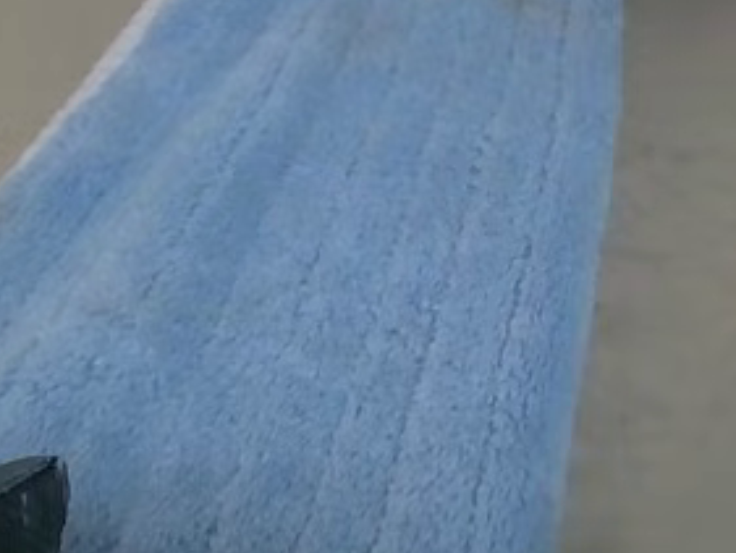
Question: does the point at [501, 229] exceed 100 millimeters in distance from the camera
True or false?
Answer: True

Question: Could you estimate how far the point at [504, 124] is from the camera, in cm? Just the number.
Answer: 21.7

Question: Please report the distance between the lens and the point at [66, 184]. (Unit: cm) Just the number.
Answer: 18.8

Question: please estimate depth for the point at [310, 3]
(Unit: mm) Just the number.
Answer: 250

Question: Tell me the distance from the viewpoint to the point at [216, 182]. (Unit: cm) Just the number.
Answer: 19.1

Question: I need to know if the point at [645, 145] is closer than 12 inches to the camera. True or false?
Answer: True

